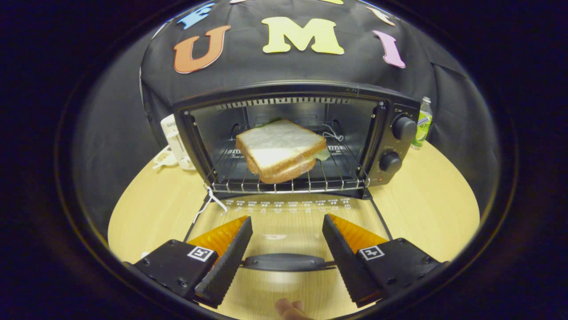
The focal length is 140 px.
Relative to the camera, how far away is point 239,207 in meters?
0.22

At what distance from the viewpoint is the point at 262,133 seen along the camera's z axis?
0.761ft

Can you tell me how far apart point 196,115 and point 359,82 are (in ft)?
2.03

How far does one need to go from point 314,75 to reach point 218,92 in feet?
1.62

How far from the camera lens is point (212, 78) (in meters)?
0.45

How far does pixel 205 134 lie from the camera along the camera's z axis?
0.19 m

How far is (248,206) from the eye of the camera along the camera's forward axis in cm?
22.5

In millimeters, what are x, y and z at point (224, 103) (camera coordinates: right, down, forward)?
(-70, -75, 134)

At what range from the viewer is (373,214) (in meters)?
0.19

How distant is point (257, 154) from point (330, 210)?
0.487 feet

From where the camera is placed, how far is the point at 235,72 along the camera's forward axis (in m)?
0.44

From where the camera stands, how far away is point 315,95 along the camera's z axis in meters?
0.13

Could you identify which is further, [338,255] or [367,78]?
[367,78]

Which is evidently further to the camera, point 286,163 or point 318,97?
point 286,163

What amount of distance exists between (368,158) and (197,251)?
227 millimetres

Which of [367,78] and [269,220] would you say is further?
[367,78]

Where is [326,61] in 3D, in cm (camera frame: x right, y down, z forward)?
(15.9, -47.2, 42.2)

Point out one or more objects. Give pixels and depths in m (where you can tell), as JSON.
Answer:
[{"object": "white string", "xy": [217, 201]}, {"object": "black toaster oven", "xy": [400, 111], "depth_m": 0.125}, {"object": "wire rack", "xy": [284, 182]}, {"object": "green bottle", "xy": [421, 122]}, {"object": "white appliance", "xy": [175, 142], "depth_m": 0.249}]
